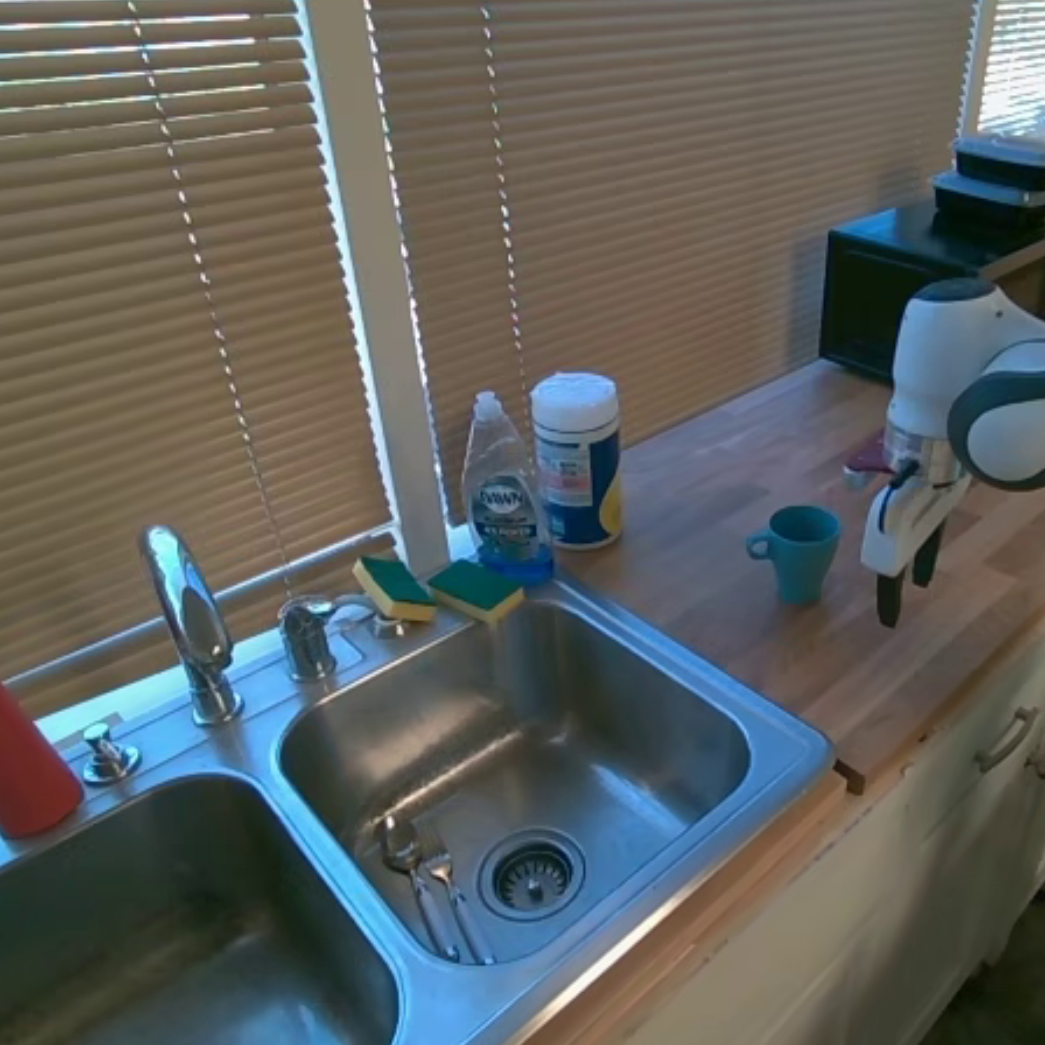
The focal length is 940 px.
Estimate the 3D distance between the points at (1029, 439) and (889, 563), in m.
0.20
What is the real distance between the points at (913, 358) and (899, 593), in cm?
24.5
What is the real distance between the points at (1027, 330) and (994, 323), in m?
0.03
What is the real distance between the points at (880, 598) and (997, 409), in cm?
28.7
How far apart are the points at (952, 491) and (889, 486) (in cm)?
14.2
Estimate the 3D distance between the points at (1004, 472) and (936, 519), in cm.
20.2
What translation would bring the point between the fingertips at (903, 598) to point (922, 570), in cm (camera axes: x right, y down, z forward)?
2.5, -2.8, 1.9
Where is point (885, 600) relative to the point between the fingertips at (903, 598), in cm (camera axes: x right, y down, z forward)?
-3.2, -0.4, -5.1
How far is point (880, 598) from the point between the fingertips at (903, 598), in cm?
6.1
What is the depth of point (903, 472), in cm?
86.1
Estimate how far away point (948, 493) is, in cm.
94.1
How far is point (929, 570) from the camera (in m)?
1.01
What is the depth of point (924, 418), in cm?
84.8
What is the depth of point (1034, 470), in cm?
72.7
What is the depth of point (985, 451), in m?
0.74
